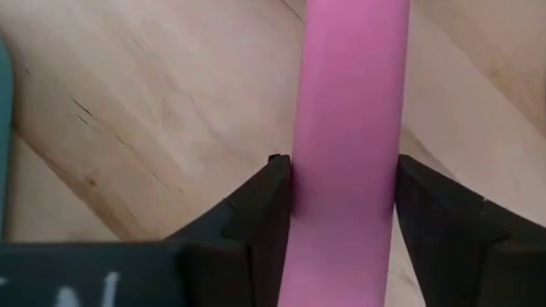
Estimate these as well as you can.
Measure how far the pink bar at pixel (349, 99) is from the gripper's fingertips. ~2.5 centimetres
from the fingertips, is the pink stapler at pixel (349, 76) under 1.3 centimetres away no
